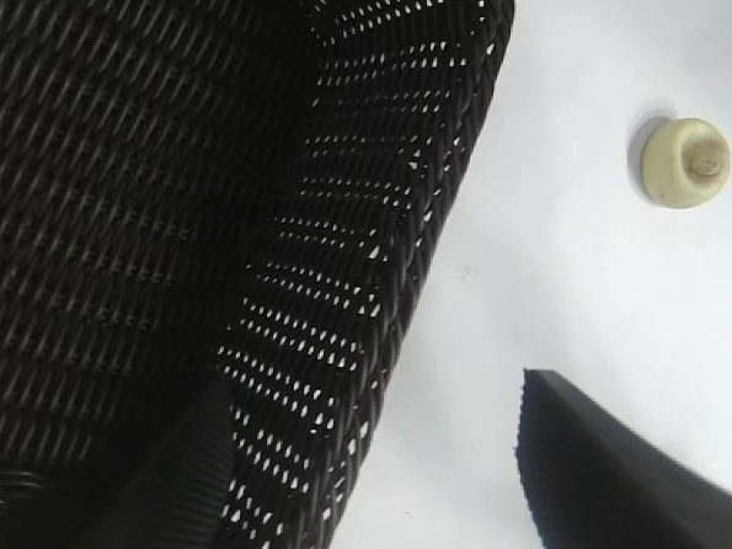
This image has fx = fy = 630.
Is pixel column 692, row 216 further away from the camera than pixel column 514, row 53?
Yes

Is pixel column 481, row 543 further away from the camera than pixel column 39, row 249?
Yes

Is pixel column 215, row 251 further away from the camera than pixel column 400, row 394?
No

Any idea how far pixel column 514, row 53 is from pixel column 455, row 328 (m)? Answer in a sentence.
The real-world distance between pixel column 514, row 53 and pixel column 455, row 328 is approximately 0.161 m.

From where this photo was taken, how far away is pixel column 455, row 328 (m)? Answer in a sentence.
Relative to the camera, pixel column 455, row 328 sits at a depth of 0.362 m.

